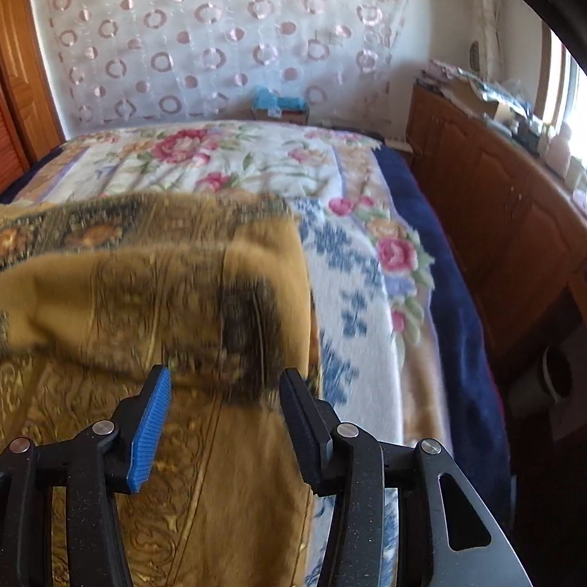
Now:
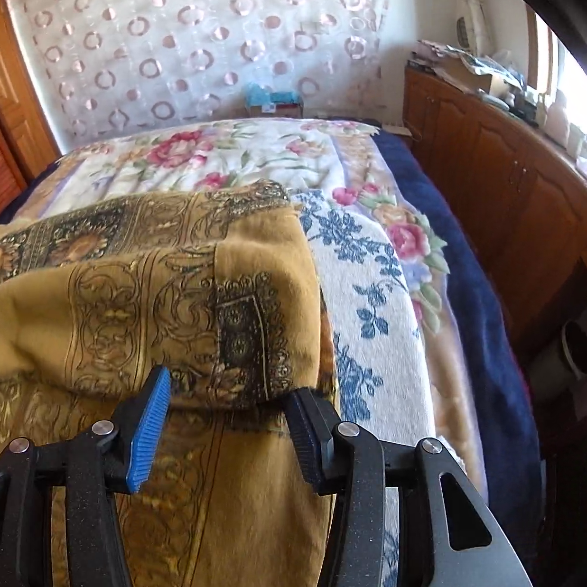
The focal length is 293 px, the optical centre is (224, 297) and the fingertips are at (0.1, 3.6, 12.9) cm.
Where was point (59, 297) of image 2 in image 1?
[81, 280]
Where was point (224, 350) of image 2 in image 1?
[226, 338]
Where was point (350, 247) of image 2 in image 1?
[340, 257]
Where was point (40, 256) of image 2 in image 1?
[55, 239]
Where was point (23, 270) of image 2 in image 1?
[38, 252]
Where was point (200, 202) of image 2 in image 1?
[212, 207]
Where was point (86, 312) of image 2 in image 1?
[105, 295]
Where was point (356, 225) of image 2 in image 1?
[347, 239]
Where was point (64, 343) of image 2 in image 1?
[82, 321]
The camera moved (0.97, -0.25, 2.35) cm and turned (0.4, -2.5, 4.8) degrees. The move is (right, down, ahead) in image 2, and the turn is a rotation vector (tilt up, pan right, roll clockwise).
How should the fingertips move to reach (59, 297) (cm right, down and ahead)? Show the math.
In image 1: (81, 280)
Lens distortion: too large to triangulate
Estimated depth ~ 13.6 cm
Right of the camera ~ -8.6 cm
Down from the camera ~ 0.0 cm
From the fingertips = (right, down, depth) - fingertips = (-8.6, 0.0, 13.6) - (0.1, 3.6, 12.9) = (-8.7, -3.6, 0.7) cm
Between the fingers? no
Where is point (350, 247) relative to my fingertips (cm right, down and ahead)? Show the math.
In image 1: (340, 257)
Lens distortion: small
Corrected for the turn = (340, 257) rotated by (-0.4, 2.5, -4.8) degrees = (351, 248)
Shift in x = 351 - 350 = 1 px, too small to triangulate
Estimated depth ~ 17.0 cm
Right of the camera ~ 7.9 cm
Down from the camera ~ -3.1 cm
From the fingertips = (right, down, depth) - fingertips = (7.9, -3.1, 17.0) - (0.1, 3.6, 12.9) = (7.8, -6.7, 4.1) cm
Between the fingers? no
